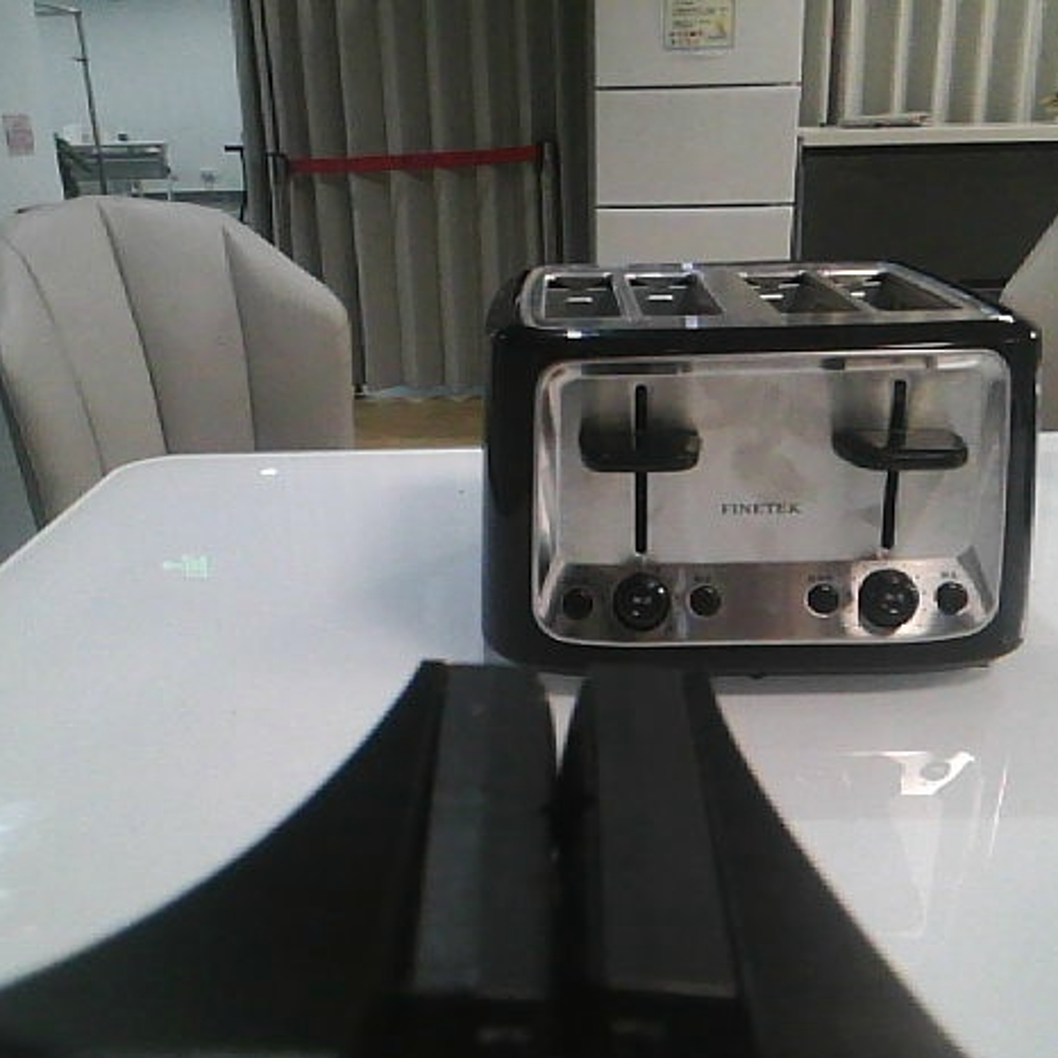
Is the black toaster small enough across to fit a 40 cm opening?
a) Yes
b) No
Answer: a
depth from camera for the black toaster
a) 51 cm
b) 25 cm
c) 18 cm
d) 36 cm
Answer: a
